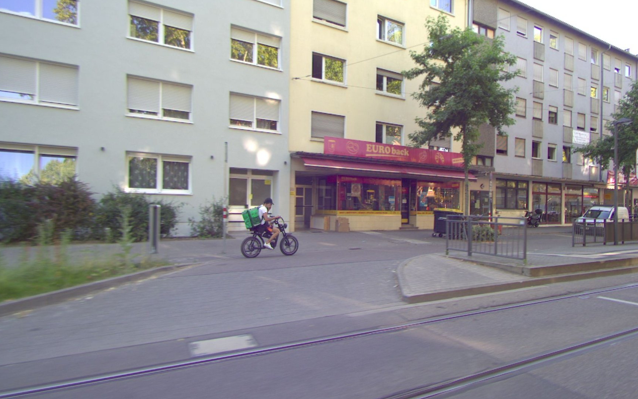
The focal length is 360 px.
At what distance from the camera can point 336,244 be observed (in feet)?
41.7

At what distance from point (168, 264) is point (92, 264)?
1301 mm

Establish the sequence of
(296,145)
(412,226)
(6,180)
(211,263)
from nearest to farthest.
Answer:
(211,263)
(6,180)
(296,145)
(412,226)

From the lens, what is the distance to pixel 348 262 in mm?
8354

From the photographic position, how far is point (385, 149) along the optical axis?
62.6 feet

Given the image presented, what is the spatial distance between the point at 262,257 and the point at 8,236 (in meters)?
8.30

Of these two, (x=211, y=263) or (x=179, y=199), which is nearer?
(x=211, y=263)

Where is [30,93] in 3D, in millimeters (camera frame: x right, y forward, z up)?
(-9954, 12978, 3527)

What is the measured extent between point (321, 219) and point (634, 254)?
12.8 m

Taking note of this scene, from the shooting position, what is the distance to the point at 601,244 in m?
11.6

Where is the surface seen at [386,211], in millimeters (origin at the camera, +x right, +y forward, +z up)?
(3718, 20016, -642)

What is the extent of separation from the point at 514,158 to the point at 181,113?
2201 cm

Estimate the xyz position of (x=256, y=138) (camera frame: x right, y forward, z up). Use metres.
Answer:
(-2.80, 16.47, 2.61)

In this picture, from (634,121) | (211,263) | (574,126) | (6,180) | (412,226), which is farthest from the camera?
(574,126)

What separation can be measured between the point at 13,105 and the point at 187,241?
7.20 metres

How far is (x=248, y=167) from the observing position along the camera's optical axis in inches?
675

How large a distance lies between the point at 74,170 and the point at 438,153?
17448 mm

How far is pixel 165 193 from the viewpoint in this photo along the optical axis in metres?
14.7

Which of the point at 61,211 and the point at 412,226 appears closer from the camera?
the point at 61,211

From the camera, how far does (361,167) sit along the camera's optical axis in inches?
697

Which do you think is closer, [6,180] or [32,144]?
[6,180]

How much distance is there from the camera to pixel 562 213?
32.8 meters

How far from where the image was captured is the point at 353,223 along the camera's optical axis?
1907 cm
